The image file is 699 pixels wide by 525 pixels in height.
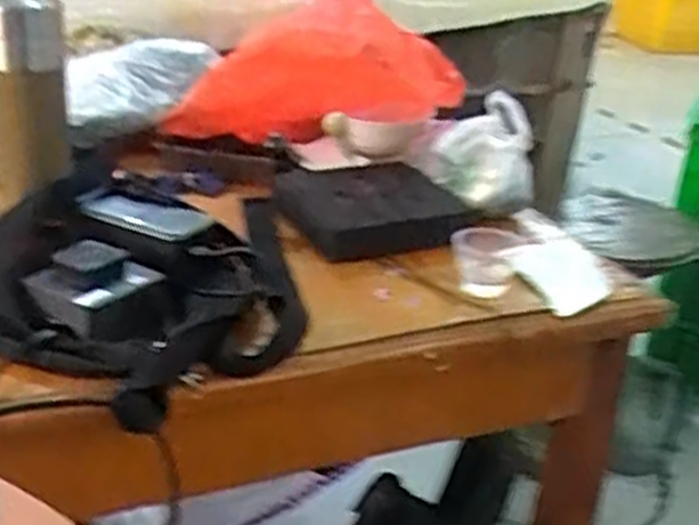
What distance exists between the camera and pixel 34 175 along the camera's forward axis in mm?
771

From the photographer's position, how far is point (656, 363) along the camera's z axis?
1.576 m

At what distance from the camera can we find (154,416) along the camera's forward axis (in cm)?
54.3

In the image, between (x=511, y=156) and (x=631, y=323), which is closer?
(x=631, y=323)

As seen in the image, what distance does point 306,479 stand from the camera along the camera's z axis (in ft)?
3.772

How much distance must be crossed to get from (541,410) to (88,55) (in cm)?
68.6

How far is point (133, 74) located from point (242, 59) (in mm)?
132

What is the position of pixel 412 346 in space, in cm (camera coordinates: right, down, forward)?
(4.7, 6.3, 65.3)

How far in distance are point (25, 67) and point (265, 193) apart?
25.2 cm

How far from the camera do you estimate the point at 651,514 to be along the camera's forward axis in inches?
51.68

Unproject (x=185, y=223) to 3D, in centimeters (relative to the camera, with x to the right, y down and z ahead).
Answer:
(-13.8, -3.3, 72.8)

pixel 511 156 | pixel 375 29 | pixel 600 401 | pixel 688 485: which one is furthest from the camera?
pixel 688 485

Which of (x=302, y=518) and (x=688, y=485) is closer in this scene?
(x=302, y=518)

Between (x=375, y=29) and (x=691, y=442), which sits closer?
(x=375, y=29)

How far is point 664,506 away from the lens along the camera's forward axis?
1322mm

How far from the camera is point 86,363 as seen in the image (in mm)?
570

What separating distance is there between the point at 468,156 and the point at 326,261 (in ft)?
0.741

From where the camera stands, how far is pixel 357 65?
947 millimetres

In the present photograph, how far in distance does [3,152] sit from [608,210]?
844 mm

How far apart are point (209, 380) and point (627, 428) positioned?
105.2 centimetres

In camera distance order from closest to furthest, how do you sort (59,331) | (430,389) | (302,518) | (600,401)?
(59,331), (430,389), (600,401), (302,518)

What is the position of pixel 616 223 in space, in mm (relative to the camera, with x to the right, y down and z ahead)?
(381, -56, 1243)

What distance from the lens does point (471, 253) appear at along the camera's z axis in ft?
2.325
